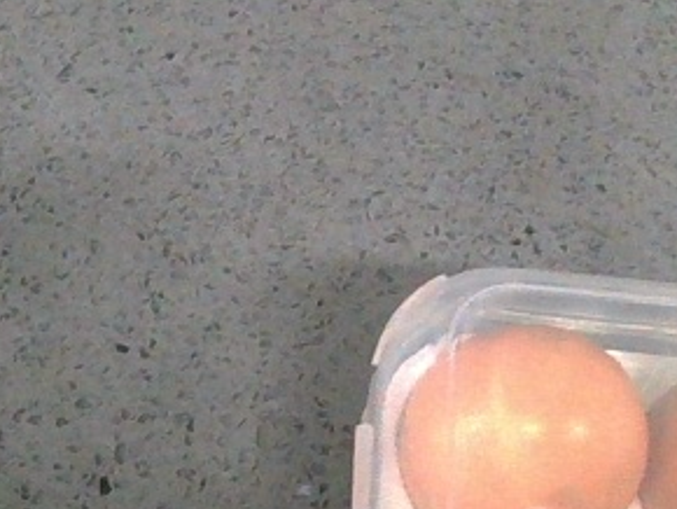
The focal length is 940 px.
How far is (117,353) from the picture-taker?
209 millimetres

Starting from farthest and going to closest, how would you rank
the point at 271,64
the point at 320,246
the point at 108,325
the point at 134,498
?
the point at 271,64, the point at 320,246, the point at 108,325, the point at 134,498

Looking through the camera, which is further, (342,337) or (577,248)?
(577,248)

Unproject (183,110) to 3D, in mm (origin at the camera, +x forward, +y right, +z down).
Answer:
(253, -43, -39)

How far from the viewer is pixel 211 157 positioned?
9.63 inches

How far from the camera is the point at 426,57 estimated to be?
276 millimetres

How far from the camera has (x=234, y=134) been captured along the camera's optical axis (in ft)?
0.82

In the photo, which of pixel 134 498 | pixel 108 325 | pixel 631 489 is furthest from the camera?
pixel 108 325

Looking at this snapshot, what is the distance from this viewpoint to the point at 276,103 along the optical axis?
25.8 centimetres

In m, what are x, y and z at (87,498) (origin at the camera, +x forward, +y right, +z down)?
(0.189, -0.052, 0.051)

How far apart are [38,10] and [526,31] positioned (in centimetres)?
14.6

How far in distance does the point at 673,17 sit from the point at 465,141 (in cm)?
9.1

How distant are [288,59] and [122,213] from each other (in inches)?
2.80

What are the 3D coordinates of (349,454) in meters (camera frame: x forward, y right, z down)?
(0.203, 0.002, 0.043)

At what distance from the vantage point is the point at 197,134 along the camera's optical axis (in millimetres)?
249

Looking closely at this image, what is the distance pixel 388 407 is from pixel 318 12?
16.0 centimetres

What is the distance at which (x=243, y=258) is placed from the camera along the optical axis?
0.23 metres

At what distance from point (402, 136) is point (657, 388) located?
4.44 inches

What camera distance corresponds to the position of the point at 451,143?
0.26 metres

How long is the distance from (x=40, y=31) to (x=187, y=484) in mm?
144

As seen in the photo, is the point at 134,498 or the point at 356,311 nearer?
the point at 134,498

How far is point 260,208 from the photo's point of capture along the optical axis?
237 millimetres
